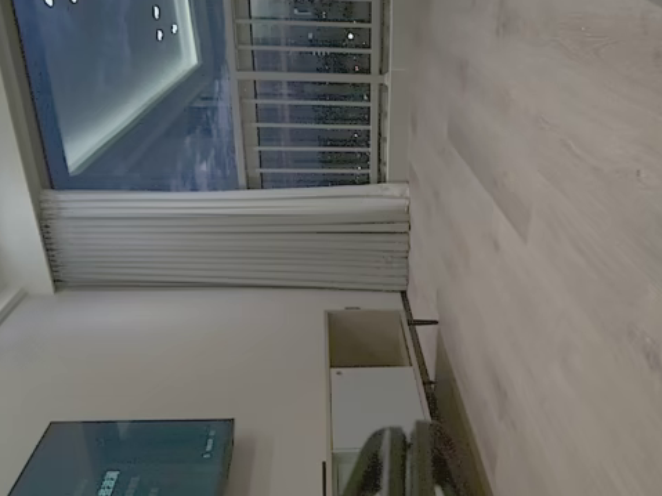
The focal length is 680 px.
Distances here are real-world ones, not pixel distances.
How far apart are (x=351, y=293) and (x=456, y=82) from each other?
5.410ft

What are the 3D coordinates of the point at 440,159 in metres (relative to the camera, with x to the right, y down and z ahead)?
(0.459, -0.362, 2.891)

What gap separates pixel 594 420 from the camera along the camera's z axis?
1204 millimetres

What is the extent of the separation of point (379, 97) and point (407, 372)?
1966 millimetres

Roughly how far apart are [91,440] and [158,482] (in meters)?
0.384

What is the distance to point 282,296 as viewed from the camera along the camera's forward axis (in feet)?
12.492

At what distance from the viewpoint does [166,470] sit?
7.599ft

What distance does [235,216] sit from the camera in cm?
377.9

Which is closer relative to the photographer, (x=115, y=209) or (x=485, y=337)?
(x=485, y=337)

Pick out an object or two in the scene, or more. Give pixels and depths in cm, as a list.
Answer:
- white cabinet (372, 393): 227.0 cm

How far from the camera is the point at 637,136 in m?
1.054

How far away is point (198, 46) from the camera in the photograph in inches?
150.29

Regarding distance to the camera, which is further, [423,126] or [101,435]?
[423,126]

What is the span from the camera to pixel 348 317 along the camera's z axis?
2864mm

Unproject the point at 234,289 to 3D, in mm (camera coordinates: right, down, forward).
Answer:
(-533, 242, 3928)

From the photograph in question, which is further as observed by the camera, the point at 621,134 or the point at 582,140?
the point at 582,140

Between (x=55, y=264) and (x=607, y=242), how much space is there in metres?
3.350

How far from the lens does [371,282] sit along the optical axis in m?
3.931
